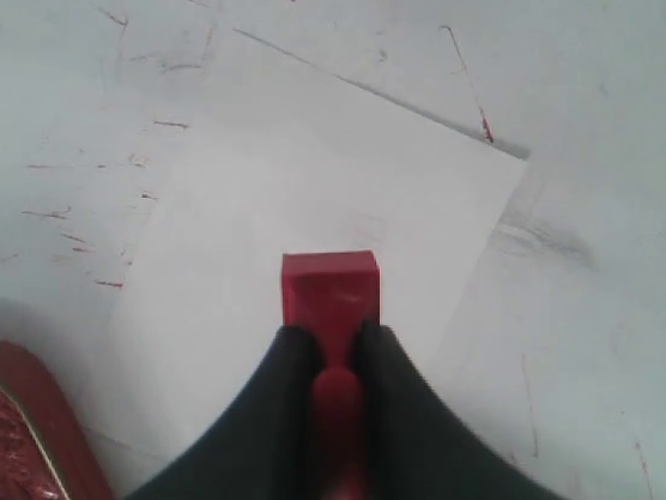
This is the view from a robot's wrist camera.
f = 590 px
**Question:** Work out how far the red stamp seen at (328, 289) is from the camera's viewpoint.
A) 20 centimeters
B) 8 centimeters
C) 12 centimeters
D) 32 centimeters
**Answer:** C

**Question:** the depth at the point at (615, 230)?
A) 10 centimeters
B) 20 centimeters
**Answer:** B

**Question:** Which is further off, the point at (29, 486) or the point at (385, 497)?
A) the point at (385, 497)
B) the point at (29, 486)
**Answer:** B

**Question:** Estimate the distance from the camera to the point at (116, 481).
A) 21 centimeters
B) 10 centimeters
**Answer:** A

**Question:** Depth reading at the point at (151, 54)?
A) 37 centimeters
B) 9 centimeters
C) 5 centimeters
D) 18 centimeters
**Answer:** D

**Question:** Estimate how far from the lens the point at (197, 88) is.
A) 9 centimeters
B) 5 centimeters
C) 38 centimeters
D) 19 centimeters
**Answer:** D

